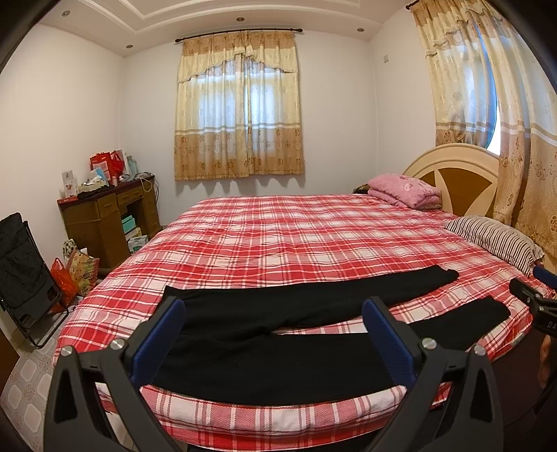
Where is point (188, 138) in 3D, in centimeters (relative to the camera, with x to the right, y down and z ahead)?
(-97.8, -117.8, 219.4)

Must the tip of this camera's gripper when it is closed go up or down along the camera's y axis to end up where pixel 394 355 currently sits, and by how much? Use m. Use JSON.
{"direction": "down", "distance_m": 0.019}

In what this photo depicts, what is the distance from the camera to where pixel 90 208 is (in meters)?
1.328

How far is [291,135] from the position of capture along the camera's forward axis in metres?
2.256

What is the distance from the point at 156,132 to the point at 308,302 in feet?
8.930

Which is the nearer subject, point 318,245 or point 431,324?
point 431,324

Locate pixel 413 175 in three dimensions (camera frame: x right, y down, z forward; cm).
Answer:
(135.5, -59.2, 164.7)

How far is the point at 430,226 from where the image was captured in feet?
3.109

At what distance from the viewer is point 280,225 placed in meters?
1.026

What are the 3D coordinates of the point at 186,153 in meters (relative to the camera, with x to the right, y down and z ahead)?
(-1.010, -1.003, 2.260)

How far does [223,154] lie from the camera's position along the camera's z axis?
7.502ft

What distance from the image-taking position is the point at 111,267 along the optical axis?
1.524 m

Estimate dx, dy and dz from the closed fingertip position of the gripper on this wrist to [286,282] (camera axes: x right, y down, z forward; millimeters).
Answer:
(40, 88, 447)

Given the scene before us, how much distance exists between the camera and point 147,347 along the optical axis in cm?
7.2

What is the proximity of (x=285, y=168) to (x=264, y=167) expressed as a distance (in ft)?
0.825

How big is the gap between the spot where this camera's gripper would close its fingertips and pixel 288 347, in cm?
28.8

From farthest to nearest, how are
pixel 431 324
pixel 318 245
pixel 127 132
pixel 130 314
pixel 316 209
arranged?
pixel 127 132
pixel 316 209
pixel 318 245
pixel 130 314
pixel 431 324

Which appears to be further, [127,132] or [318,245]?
[127,132]

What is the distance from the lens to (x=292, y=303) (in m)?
0.474

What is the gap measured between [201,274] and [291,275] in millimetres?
268

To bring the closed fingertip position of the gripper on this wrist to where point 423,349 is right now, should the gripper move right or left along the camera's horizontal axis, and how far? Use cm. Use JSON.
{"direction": "right", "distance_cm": 6.3}

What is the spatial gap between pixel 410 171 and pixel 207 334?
7.056ft

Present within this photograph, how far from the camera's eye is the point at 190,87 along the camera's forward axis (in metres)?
1.963

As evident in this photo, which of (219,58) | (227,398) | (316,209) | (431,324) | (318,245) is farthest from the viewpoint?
(219,58)

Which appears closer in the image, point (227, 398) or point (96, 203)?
point (227, 398)

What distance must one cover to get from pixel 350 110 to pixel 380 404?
2803mm

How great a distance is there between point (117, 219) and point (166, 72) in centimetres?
198.3
